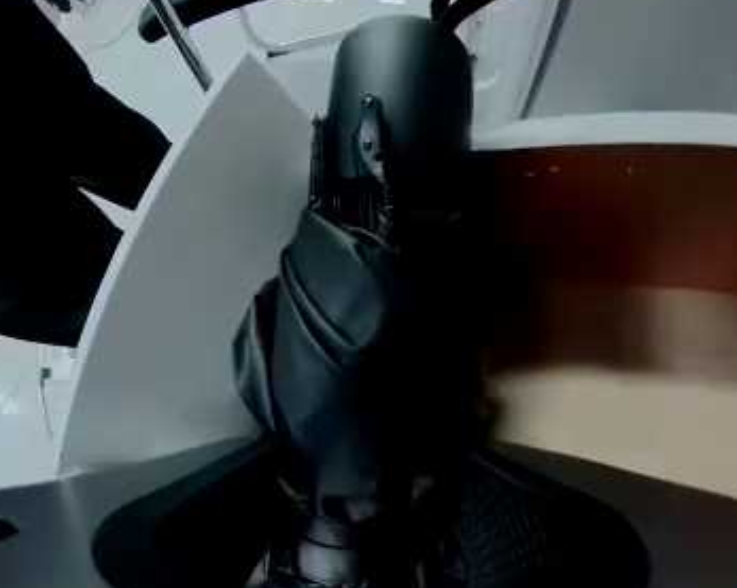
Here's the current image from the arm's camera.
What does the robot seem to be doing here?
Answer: It seems to be handling a folded black umbrella with the gripper.
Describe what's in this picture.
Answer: A close-up wrist view of a folded black umbrella with loose fabric in the middle, dark gripper parts along the bottom, a pale grey panel on the left and a blurred brown and beige area on the right.
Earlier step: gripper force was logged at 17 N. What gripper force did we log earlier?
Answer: 17 N
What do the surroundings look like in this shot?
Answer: It's a pale, whitish area with grey panels, plus a blurred reddish-brown and beige surface off to the right.
Estimate the camera's range to the folded black umbrella near <355, 353>.
Answer: Roughly 7.3 cm.
Is point <506, 111> nearer than 22 cm to the camera or not? (Y/N)
Answer: N
